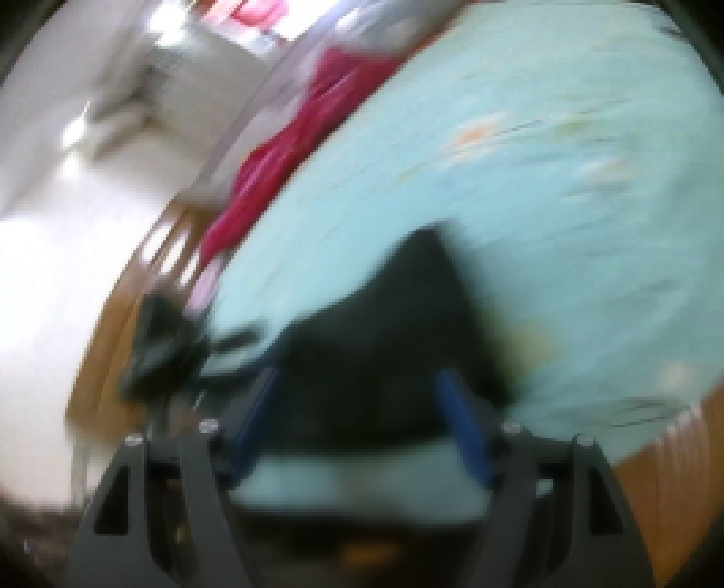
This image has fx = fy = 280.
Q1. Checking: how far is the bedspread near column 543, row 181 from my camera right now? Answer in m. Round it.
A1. 0.17 m

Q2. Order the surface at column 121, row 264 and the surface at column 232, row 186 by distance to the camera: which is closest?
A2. the surface at column 121, row 264

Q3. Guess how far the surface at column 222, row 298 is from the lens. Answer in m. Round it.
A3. 1.05 m

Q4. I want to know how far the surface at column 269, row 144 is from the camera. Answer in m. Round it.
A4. 1.51 m

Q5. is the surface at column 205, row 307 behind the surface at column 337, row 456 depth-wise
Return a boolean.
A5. true

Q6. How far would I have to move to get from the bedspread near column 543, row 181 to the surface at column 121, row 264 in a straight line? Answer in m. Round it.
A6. 1.96 m

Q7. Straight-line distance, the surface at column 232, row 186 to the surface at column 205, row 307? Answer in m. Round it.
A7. 1.09 m

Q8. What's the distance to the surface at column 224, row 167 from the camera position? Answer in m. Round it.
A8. 1.71 m

